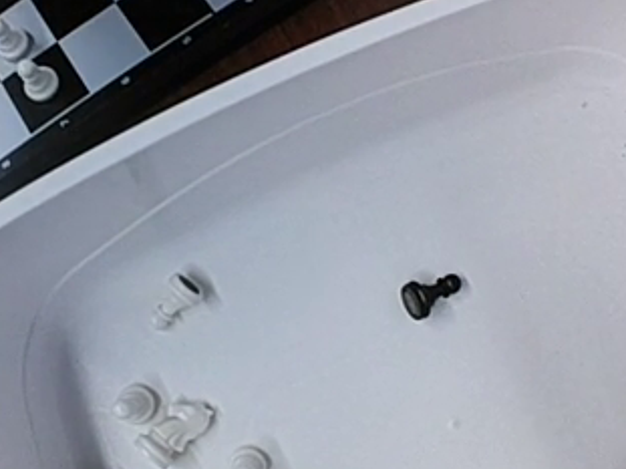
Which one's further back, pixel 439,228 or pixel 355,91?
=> pixel 439,228
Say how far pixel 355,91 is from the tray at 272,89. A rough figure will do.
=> about 4 centimeters
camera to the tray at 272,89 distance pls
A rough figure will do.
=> about 21 centimeters
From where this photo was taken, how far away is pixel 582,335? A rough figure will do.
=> about 28 centimeters
